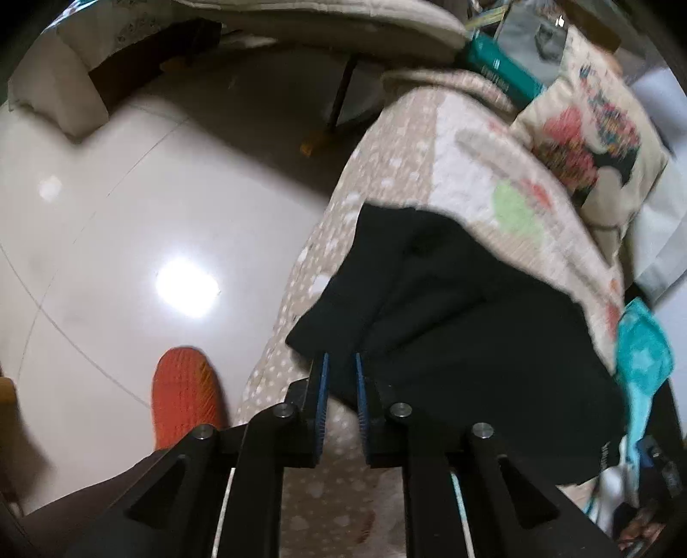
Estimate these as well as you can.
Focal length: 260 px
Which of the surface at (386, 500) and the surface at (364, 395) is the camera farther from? The surface at (386, 500).
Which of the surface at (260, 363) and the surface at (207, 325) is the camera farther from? The surface at (207, 325).
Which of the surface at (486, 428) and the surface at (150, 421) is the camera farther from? The surface at (150, 421).
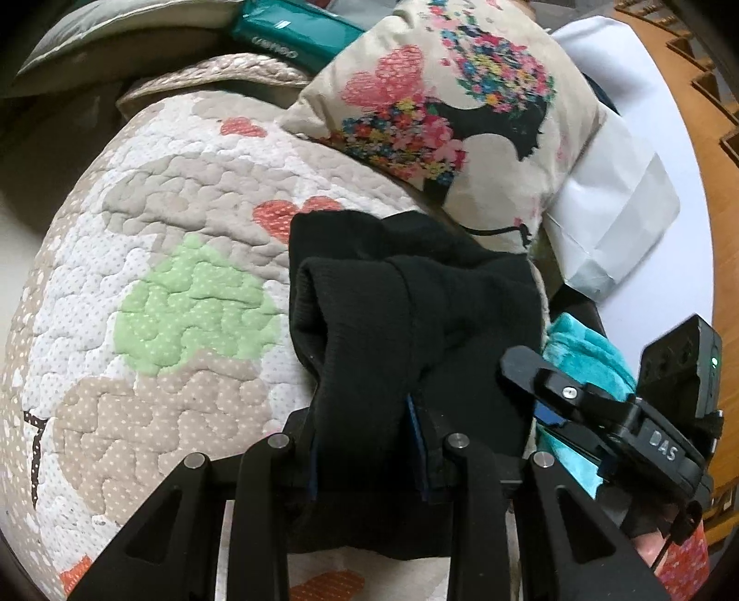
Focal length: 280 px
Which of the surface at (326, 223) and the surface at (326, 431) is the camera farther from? The surface at (326, 223).
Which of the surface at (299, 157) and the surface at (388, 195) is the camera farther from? The surface at (388, 195).
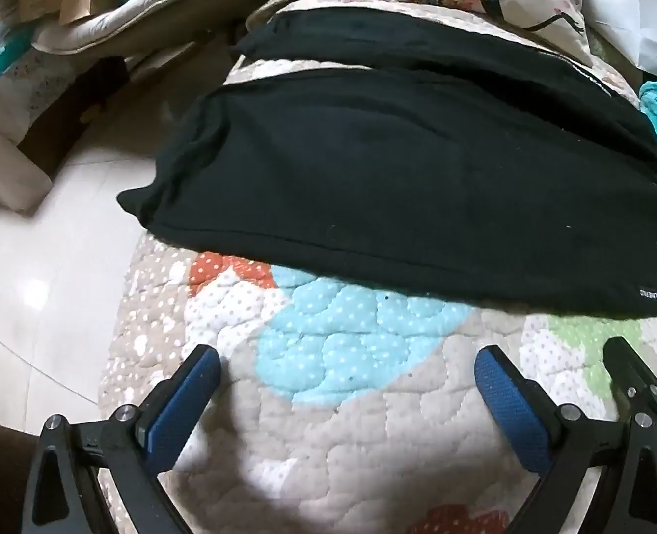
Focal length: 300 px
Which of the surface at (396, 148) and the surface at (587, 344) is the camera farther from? The surface at (396, 148).
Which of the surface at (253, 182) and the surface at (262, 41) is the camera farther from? The surface at (262, 41).
